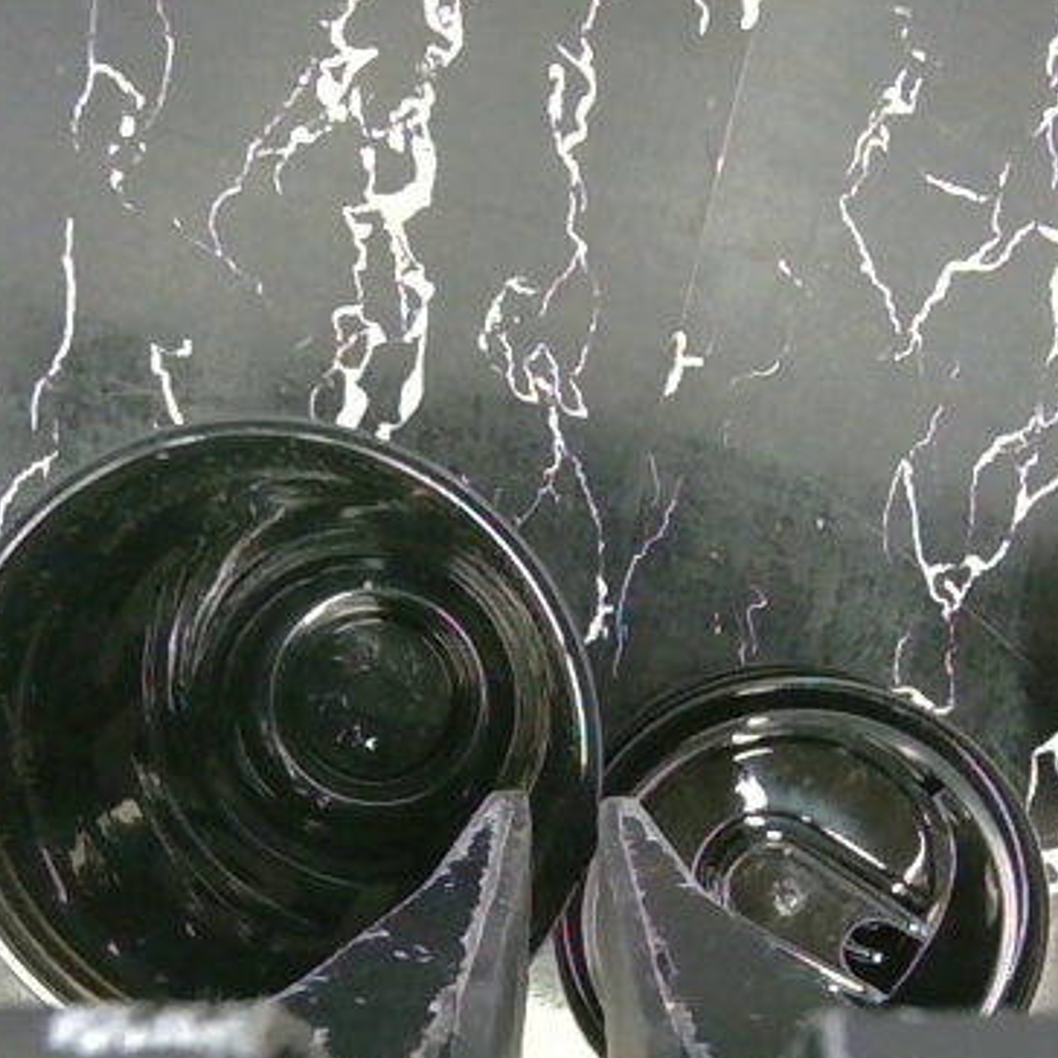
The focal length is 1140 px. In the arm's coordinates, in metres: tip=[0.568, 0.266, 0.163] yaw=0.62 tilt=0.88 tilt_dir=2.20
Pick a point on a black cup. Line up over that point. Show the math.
Black cup: pixel (257, 658)
Going straight down, the gripper lands at: (563, 809)
Gap right in the image ≈ -0.059 m
Gap up in the image ≈ 0.024 m
Image right, in the arm's axes = (cos(yaw), sin(yaw)) = (cos(0.62), sin(0.62)) = (0.814, 0.581)
Image up, in the arm's axes = (-sin(yaw), cos(yaw)) = (-0.581, 0.814)
Move = gap right × image right + gap up × image up = -0.059 × (0.814, 0.581) + 0.024 × (-0.581, 0.814) = (-0.062, -0.015) m
Goal = tip + move = (0.568, 0.266) + (-0.062, -0.015) = (0.506, 0.251) m
Length of the move = √((-0.062)² + (-0.015)²) = 0.064 m
Lined up to begin with (within 0.02 m)? 0.064 ≥ 0.02, so no
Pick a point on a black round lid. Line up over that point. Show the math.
Black round lid: pixel (818, 803)
Going straight down, the gripper lands at: (563, 809)
Gap right in the image ≈ 0.049 m
Gap up in the image ≈ -0.007 m
Image right, in the arm's axes = (cos(yaw), sin(yaw)) = (cos(0.62), sin(0.62)) = (0.814, 0.581)
Image up, in the arm's axes = (-sin(yaw), cos(yaw)) = (-0.581, 0.814)
Move = gap right × image right + gap up × image up = 0.049 × (0.814, 0.581) + (-0.007) × (-0.581, 0.814) = (0.044, 0.023) m
Goal = tip + move = (0.568, 0.266) + (0.044, 0.023) = (0.612, 0.289) m
Length of the move = √(0.044² + 0.023²) = 0.050 m
Lined up to begin with (within 0.02 m)? 0.050 ≥ 0.02, so no
